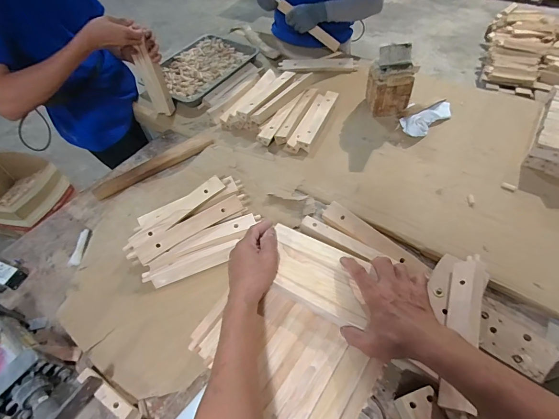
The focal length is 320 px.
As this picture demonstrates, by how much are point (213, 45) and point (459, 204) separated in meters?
1.06

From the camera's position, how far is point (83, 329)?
63.9 centimetres

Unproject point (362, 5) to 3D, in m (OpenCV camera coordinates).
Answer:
(0.281, -0.688, 1.089)

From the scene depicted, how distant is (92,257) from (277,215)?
0.44 metres

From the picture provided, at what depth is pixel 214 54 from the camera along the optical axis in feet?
4.09

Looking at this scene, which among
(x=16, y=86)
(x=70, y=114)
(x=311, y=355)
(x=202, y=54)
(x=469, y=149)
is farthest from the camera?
(x=202, y=54)

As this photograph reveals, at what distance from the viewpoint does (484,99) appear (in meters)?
1.00

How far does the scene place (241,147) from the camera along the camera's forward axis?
0.94m

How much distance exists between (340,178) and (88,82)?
804 millimetres

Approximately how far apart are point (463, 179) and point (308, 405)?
0.67 m

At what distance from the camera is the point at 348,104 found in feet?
3.31

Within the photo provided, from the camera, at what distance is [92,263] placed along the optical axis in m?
0.73

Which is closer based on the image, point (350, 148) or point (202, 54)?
point (350, 148)

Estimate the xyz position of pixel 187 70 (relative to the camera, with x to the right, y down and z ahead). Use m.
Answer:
(-0.341, -0.517, 1.198)

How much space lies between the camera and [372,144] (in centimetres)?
91.1

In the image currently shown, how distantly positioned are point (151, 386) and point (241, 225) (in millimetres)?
355

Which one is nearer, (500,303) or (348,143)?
(500,303)

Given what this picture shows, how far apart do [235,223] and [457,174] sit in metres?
0.58

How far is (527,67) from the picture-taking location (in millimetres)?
2157

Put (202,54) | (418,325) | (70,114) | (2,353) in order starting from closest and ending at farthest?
(418,325)
(2,353)
(70,114)
(202,54)

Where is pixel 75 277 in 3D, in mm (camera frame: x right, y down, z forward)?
(-446, 148, 705)

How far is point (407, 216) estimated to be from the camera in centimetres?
76.6

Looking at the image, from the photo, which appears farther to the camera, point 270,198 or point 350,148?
point 350,148
